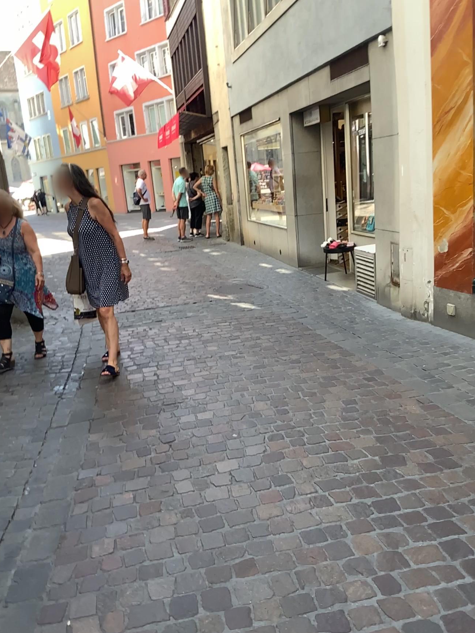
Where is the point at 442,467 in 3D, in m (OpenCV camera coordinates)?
(0.95, 0.70, 2.73)

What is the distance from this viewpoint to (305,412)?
351cm

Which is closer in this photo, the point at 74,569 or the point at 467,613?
the point at 467,613

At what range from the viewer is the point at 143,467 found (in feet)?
9.84

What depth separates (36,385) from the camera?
14.7ft

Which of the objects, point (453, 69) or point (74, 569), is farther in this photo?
point (453, 69)

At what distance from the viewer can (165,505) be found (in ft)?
8.57

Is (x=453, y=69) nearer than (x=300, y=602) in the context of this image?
No

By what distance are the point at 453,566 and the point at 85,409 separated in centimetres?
256

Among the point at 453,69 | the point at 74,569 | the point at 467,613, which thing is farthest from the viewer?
the point at 453,69

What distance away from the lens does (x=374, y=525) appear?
2.33 metres

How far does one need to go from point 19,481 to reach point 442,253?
358 centimetres

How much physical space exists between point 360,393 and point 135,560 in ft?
6.46

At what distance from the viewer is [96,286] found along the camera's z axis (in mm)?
4605

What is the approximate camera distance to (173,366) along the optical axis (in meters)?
4.61

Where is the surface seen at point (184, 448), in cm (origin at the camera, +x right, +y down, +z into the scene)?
(-29, 72, 317)

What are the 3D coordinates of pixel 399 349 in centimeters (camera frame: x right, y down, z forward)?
(126, 26, 460)

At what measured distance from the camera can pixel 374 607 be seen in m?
1.89

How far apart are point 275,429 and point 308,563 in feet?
3.95

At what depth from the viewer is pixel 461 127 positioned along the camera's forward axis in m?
4.38

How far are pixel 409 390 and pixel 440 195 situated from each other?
176 centimetres

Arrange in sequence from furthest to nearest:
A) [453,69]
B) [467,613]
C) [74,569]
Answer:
[453,69] → [74,569] → [467,613]

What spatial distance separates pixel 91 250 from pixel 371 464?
9.03ft
